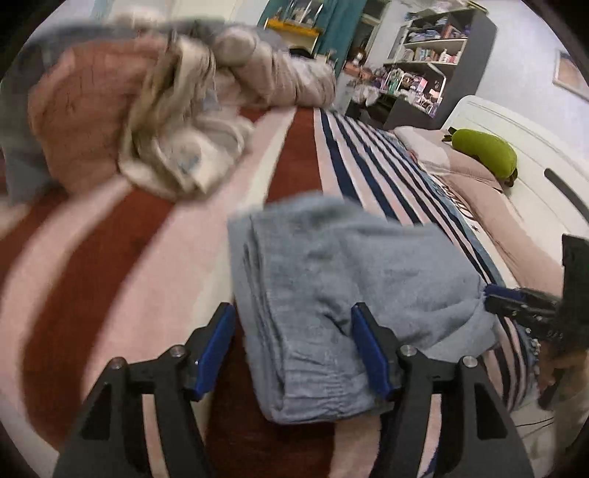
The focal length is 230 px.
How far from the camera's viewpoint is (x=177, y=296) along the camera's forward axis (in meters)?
0.133

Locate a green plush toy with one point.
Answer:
(485, 154)

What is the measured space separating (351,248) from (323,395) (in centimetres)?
11.3

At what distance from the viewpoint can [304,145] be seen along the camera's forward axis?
46.0 centimetres

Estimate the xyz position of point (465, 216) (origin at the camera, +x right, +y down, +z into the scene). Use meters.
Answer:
(0.532, -0.099, 0.543)

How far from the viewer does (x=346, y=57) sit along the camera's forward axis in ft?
6.470

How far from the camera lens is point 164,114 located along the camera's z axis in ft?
0.678

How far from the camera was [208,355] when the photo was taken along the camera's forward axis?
0.246 ft

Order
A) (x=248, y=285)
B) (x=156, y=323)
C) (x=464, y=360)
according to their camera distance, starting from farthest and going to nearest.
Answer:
(x=248, y=285)
(x=156, y=323)
(x=464, y=360)

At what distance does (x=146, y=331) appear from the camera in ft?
0.358

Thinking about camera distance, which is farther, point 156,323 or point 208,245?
point 208,245

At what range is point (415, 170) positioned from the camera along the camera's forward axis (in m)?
0.698

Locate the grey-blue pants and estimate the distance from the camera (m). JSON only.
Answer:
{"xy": [331, 294], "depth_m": 0.136}

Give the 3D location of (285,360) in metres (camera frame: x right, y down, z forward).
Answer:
(-0.004, 0.054, 0.098)

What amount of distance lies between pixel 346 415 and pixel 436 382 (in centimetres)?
4.9

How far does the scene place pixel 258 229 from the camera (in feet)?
0.539

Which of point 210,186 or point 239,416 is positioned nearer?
point 239,416

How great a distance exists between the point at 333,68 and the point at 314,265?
9.325 feet

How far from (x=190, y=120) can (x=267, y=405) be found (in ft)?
1.151
